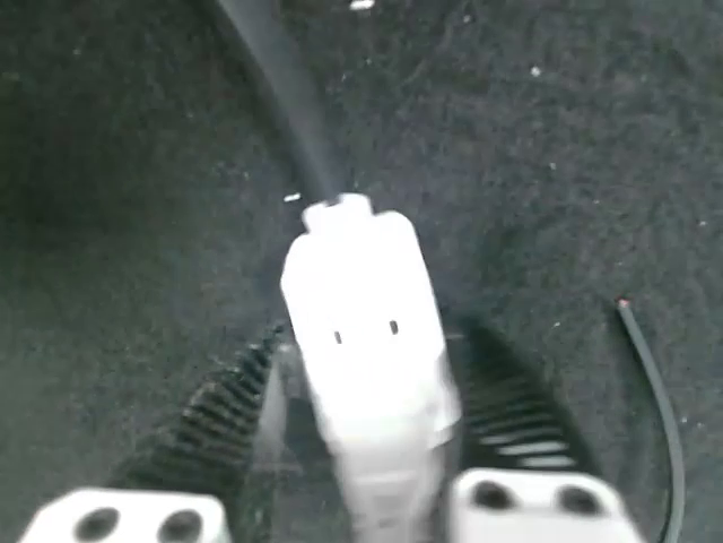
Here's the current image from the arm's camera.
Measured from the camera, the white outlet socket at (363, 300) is 103 millimetres away.
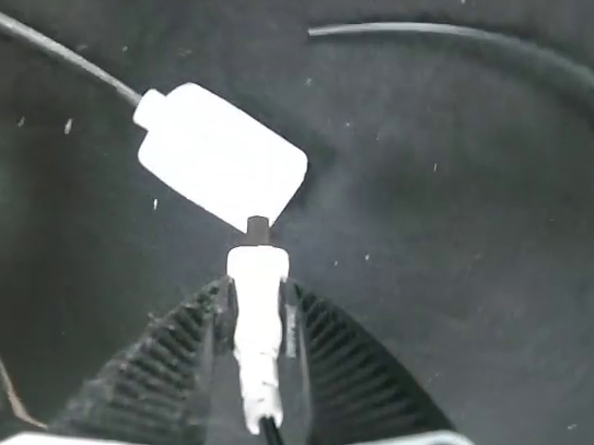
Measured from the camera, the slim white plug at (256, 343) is 123 millimetres away.
